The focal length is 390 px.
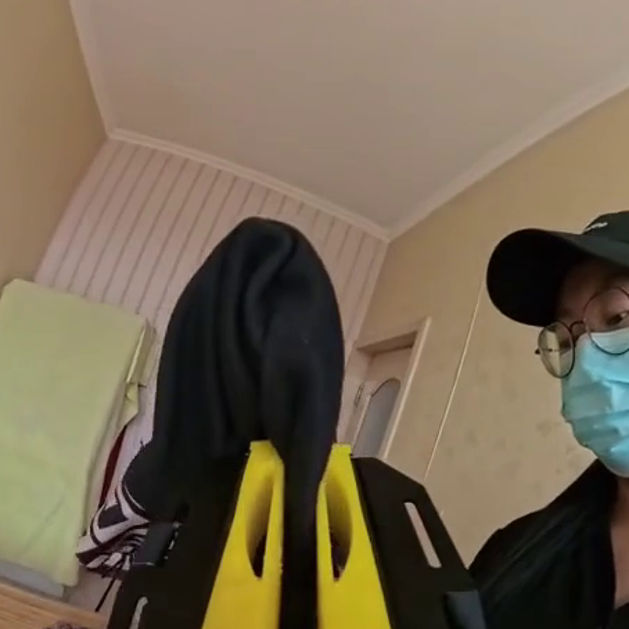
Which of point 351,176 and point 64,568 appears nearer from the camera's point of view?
point 64,568

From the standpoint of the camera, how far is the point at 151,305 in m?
2.427

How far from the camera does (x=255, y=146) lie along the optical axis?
8.399 feet

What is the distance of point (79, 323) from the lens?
204.4 cm

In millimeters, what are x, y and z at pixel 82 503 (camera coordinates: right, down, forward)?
(-1237, 899, 1643)

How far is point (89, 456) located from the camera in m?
1.753

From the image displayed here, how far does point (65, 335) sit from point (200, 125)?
158.6cm

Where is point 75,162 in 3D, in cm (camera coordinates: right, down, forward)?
(-162.0, -118.7, 243.9)

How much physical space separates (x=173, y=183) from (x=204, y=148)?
32.4 centimetres

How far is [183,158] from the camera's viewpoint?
277.7cm

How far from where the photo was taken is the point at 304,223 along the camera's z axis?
284.1 cm

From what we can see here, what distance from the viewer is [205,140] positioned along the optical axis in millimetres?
2621

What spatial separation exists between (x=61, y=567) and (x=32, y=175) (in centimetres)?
226.4

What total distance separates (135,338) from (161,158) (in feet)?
4.715

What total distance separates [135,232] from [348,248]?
1.486 m

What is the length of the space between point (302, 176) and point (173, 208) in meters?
0.898

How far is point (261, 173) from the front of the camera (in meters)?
2.817

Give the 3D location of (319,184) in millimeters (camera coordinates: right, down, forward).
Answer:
(35, -917, 2755)

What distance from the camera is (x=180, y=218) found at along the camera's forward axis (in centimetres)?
264.9

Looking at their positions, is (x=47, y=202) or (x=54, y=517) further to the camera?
(x=47, y=202)
